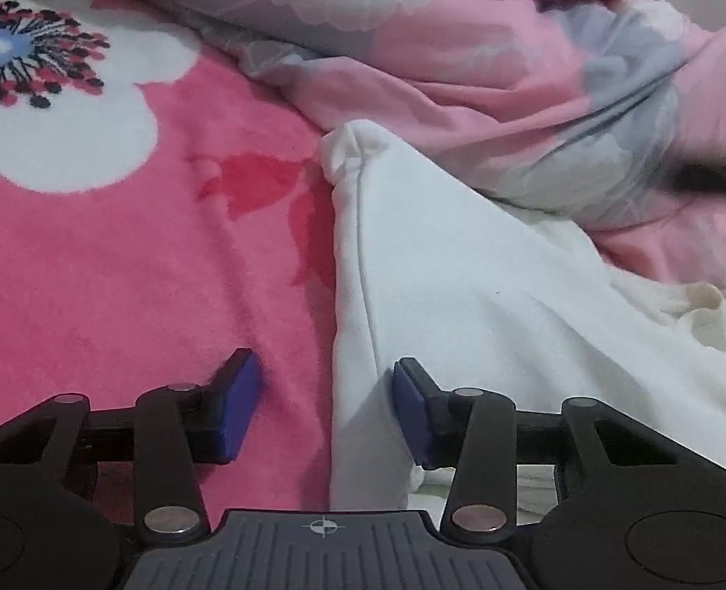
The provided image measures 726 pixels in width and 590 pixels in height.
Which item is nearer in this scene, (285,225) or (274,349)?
(274,349)

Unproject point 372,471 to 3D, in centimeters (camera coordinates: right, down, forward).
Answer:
(0.3, 4.7, 13.3)

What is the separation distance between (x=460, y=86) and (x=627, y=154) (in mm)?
128

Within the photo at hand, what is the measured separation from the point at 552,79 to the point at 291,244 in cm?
21.3

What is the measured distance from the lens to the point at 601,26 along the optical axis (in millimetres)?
349

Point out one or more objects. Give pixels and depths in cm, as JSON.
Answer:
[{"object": "fuzzy pink blanket", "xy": [11, 263], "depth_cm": 13.2}]

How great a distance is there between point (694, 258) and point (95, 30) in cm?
50.2

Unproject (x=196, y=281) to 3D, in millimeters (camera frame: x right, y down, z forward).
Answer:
(-56, -4, 170)

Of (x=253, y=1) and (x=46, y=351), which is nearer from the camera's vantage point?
(x=46, y=351)

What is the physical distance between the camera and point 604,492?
69mm

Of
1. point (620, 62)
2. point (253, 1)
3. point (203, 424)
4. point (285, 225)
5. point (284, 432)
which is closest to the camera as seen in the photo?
point (203, 424)

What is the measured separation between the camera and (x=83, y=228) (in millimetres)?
158

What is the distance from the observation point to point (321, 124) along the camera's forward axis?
29.9 centimetres

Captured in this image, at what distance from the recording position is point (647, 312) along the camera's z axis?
0.356 m

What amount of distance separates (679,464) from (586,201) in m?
0.304

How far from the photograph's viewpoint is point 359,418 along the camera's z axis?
5.72 inches

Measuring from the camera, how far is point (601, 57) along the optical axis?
0.318 metres

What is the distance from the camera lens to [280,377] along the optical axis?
0.160m
